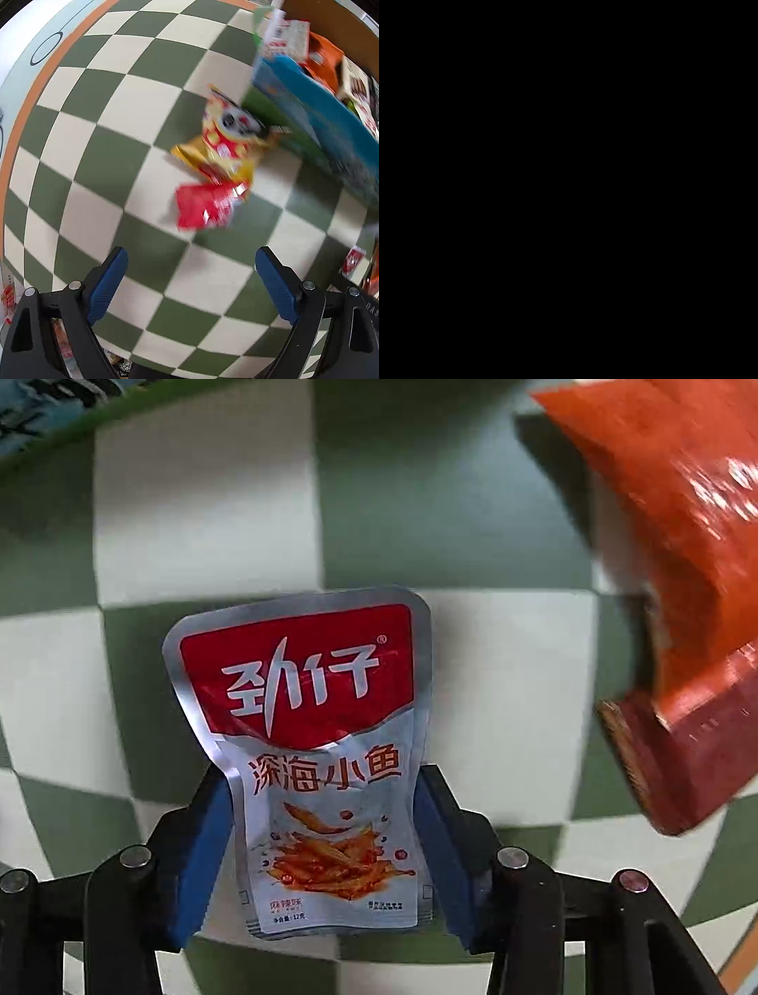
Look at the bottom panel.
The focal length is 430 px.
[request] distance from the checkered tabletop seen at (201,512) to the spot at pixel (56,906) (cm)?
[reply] Somewhere around 12.1 cm.
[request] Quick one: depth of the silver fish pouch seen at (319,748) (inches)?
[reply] Its depth is about 4.4 in.
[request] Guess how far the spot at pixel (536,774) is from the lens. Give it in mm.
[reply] The camera is 139 mm from the spot at pixel (536,774).
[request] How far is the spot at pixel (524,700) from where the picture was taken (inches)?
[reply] About 5.2 in from the camera.
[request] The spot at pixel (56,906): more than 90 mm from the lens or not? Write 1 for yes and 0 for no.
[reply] 0
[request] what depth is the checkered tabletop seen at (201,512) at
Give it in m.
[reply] About 0.124 m.
